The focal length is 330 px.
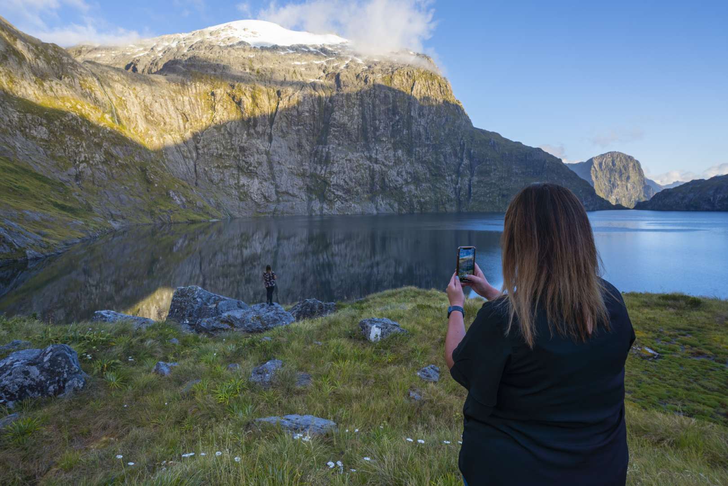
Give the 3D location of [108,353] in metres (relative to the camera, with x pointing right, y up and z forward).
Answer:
(-6.69, -2.88, 8.65)

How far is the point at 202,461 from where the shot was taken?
365cm

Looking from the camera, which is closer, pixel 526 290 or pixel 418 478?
pixel 526 290

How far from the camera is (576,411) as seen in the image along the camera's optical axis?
6.21ft

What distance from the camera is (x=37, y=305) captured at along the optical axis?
25453 mm

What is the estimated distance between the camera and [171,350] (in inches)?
394

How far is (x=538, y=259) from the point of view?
2.09 m

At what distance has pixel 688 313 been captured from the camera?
49.5ft

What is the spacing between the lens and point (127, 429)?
18.4 ft

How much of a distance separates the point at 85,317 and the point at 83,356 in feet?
63.5

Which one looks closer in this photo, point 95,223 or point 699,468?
point 699,468

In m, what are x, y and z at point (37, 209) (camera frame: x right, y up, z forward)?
(-55.28, 5.74, 55.84)

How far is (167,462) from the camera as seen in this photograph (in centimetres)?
425

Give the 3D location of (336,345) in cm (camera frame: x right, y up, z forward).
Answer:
(-75, -282, 910)

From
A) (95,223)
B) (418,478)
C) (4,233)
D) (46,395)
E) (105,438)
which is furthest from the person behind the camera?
(95,223)

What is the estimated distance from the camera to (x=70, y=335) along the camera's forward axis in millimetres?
9273

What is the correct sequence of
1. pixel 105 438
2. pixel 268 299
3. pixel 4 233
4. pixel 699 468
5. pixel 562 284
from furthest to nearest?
pixel 4 233 → pixel 268 299 → pixel 105 438 → pixel 699 468 → pixel 562 284

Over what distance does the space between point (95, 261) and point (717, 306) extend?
56080 mm

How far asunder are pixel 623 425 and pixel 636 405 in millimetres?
7500

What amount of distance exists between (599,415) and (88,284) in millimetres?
40740

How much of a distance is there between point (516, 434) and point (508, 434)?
0.05 m

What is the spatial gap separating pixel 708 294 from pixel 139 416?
137ft

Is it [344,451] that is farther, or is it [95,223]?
[95,223]
